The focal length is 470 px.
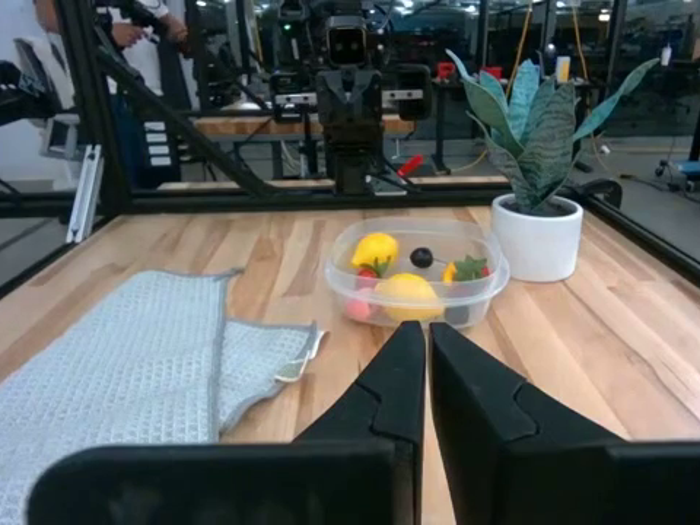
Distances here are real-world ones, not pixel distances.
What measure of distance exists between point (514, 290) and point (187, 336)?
31.4cm

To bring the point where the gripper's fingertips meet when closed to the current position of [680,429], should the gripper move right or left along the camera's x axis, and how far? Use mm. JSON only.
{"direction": "right", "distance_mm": 195}

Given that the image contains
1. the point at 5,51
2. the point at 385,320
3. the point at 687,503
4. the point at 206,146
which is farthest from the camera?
the point at 5,51

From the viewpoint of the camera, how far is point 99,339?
416 millimetres

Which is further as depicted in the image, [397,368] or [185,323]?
[185,323]

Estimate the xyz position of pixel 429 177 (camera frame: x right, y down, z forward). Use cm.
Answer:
(14.3, -15.3, 84.1)

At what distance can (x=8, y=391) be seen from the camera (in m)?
0.351

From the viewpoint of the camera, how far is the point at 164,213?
2.480ft

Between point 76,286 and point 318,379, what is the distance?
0.320 m

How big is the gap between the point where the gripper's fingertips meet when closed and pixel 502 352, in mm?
297

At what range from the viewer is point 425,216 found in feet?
2.301

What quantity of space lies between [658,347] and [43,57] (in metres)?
3.986

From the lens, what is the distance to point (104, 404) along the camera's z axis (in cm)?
33.6

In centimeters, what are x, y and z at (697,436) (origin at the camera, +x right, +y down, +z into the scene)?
(22.2, 11.1, 28.2)

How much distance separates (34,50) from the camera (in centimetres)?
328.9

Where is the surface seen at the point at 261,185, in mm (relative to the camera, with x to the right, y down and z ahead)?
(-134, -119, 750)

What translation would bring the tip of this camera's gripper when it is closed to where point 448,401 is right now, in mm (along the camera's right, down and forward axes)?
(-2, 8, -20)

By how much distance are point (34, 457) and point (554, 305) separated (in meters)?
0.415

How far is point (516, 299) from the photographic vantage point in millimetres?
460

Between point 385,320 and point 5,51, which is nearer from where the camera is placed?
point 385,320

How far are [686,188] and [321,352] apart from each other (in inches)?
159.23

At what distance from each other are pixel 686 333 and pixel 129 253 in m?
0.611

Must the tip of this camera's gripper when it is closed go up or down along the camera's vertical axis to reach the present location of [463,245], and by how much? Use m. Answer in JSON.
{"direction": "up", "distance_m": 0.036}

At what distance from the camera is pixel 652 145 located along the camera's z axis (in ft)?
14.690

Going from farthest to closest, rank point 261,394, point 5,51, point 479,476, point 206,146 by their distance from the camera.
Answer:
point 5,51, point 206,146, point 261,394, point 479,476

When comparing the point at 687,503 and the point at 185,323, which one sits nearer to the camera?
the point at 687,503

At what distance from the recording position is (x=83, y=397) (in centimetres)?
34.5
